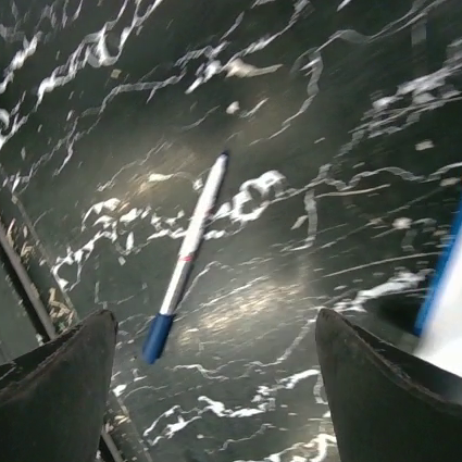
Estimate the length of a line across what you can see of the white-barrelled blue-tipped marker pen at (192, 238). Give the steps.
Actual size ≈ 16.9 cm
Opposite edges: (148, 362), (223, 152)
Size in the image = sqrt((223 - 148)^2 + (362 - 152)^2) = 223 px
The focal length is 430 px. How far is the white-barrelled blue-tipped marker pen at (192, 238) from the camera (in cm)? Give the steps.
Depth = focal length * actual size / size in the image = 430 * 16.9 / 223 = 32.6 cm
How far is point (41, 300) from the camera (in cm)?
37.2
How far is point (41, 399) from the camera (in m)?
0.088
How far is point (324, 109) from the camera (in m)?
0.275
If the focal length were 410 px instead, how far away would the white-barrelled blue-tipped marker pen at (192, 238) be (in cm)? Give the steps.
Depth = focal length * actual size / size in the image = 410 * 16.9 / 223 = 31.1 cm
